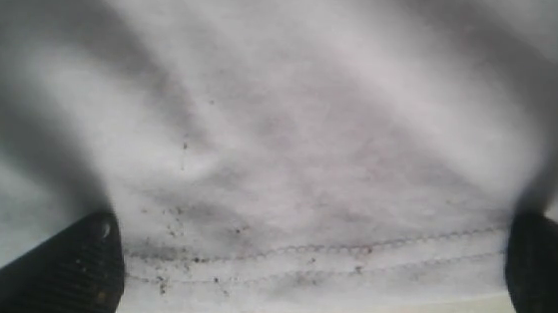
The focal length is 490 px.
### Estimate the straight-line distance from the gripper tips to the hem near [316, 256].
~0.005 metres

